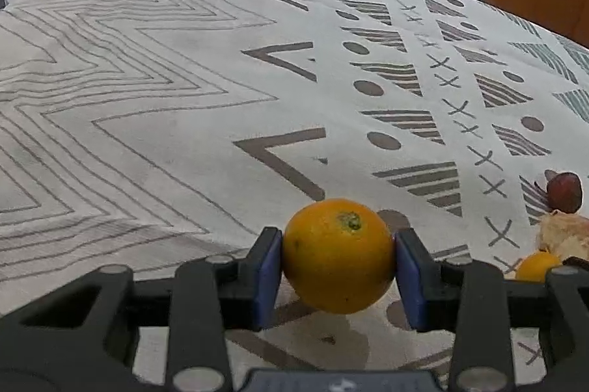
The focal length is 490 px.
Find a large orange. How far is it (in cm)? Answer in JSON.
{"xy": [337, 246], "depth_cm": 13.6}
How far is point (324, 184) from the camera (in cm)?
21.5
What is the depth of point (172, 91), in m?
0.223
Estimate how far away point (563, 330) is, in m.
0.075
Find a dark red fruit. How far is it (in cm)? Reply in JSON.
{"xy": [565, 188], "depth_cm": 25.5}
